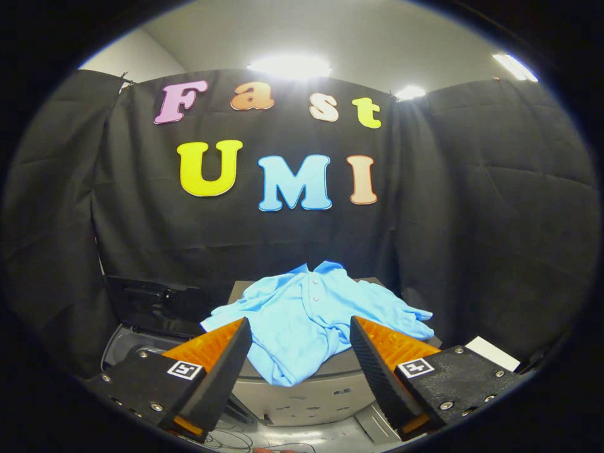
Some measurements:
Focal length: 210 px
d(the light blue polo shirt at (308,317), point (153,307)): 47.2cm
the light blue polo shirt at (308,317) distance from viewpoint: 32.0cm
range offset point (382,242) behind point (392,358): 104.8cm
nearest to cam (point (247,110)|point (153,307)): point (153,307)
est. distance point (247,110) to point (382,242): 112.2cm
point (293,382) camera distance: 18.0cm
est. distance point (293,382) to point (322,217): 90.3cm
